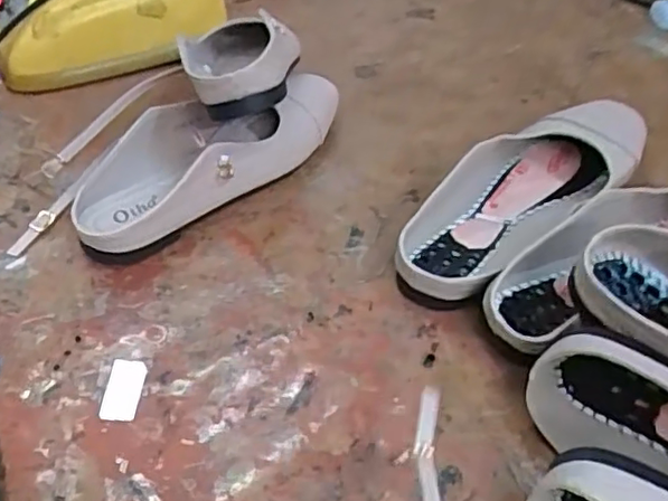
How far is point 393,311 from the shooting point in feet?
1.426

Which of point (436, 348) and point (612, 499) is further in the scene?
point (436, 348)

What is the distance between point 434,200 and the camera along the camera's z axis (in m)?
0.452

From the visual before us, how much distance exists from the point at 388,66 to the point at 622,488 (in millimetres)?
447

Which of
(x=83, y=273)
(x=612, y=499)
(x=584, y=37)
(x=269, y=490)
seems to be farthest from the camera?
(x=584, y=37)

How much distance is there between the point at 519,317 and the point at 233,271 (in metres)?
0.186

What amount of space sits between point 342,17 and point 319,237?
0.318 metres

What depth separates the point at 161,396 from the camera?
1.272ft

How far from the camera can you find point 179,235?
47.7 cm

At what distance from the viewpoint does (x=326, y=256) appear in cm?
47.0

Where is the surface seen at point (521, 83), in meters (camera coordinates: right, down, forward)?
(0.166, -0.148, 0.611)

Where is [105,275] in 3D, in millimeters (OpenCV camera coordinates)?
(-153, 17, 453)

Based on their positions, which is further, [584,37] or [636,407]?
[584,37]

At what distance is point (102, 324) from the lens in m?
0.420

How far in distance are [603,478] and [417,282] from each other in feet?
0.527

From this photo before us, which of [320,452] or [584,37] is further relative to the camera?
[584,37]

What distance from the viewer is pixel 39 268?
458 millimetres

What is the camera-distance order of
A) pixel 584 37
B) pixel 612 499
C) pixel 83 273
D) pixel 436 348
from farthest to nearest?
pixel 584 37
pixel 83 273
pixel 436 348
pixel 612 499

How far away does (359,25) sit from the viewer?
2.252 ft

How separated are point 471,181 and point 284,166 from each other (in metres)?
0.139

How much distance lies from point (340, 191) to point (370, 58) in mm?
196

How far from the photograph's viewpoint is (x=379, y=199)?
507 millimetres

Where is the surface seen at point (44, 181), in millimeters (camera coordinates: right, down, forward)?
(-222, -53, 514)
